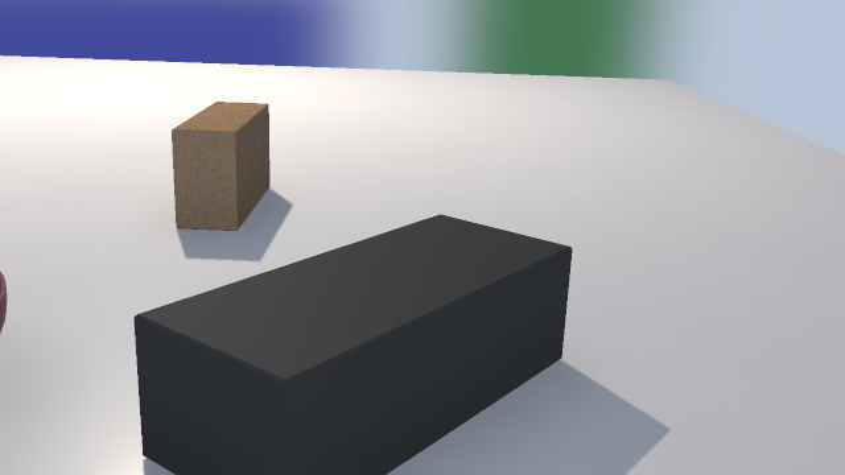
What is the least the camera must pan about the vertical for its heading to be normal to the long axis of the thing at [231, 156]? 89 deg
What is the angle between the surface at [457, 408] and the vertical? 0 deg
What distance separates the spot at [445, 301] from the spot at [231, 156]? 249 mm
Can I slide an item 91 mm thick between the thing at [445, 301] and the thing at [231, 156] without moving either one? yes
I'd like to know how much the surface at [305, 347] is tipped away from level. 0 deg
